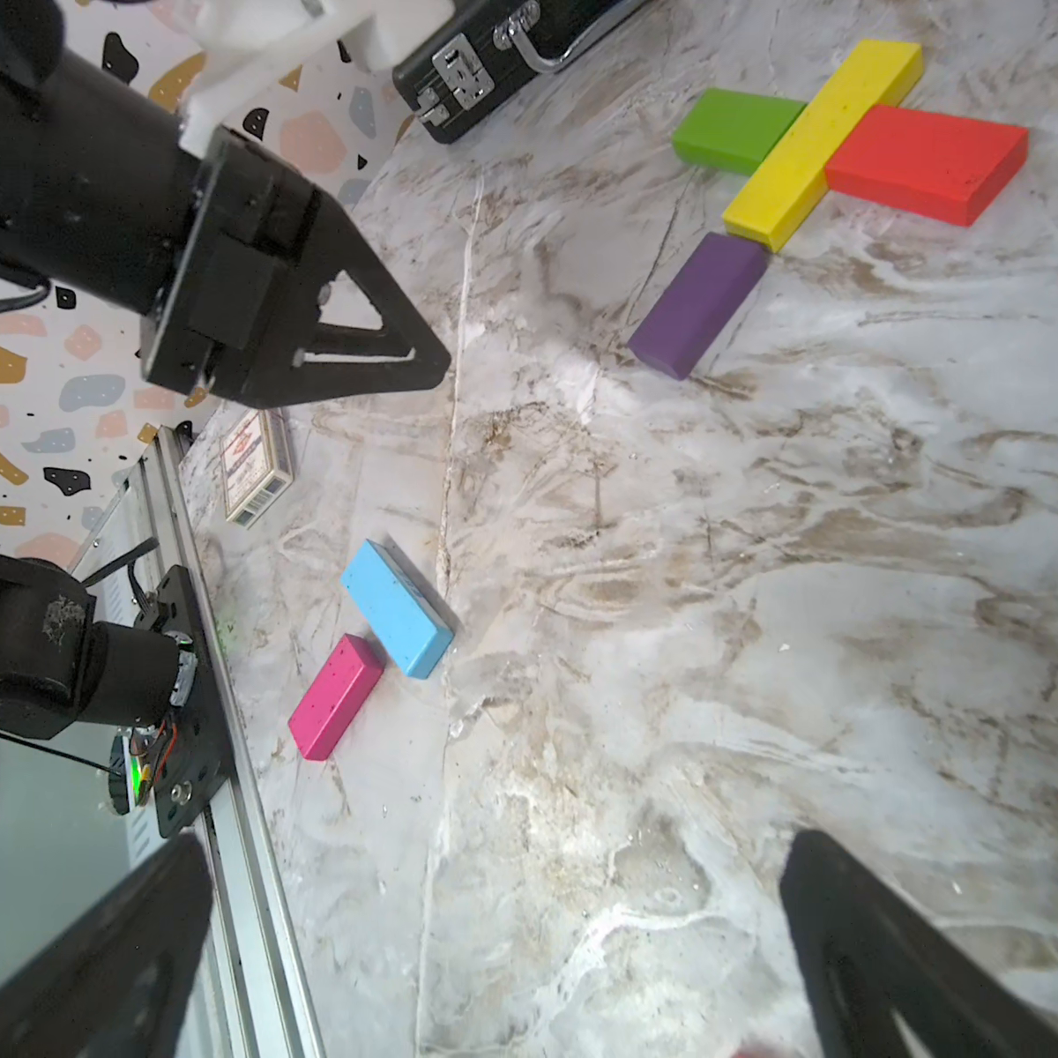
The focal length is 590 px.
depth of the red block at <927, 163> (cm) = 22.6
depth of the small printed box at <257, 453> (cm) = 45.8
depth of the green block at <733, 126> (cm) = 29.0
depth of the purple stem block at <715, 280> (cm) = 26.6
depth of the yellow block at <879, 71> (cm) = 25.2
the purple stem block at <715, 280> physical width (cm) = 3.1
